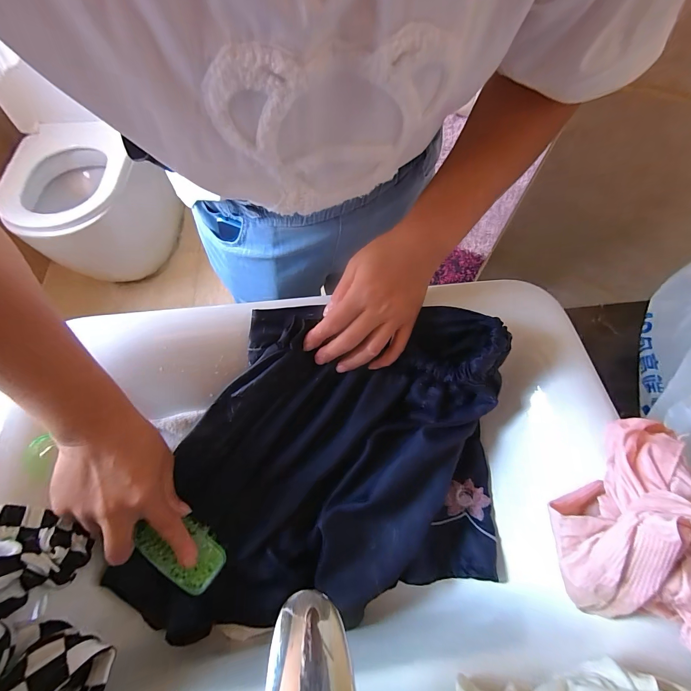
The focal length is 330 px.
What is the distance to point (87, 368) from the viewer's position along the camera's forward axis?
0.270 metres

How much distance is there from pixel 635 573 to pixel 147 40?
413mm

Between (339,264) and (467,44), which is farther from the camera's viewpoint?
(339,264)

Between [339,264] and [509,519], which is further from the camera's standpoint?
[339,264]

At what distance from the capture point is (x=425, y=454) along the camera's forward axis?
32.0cm

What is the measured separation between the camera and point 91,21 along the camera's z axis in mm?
157

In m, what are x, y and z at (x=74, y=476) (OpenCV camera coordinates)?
(-0.212, 0.102, 0.262)

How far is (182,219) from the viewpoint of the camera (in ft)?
4.428

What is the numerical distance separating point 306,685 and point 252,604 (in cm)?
15.5

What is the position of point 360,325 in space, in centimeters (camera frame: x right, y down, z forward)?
(1.4, -1.8, 30.3)

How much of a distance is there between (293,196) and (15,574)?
0.342 meters

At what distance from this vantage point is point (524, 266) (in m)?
0.636

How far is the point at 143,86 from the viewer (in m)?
0.184

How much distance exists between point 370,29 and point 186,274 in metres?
1.295

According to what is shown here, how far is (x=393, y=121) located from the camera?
0.721 ft

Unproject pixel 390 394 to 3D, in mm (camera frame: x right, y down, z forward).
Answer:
(46, 51, 342)

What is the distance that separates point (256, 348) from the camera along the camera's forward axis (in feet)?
1.059

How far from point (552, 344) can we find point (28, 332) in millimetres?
451

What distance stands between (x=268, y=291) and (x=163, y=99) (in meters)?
0.296

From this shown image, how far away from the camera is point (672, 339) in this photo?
1.166 ft

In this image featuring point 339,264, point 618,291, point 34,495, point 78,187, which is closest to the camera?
point 34,495

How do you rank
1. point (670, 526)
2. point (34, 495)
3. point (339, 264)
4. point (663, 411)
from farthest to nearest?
point (339, 264) > point (663, 411) > point (34, 495) > point (670, 526)
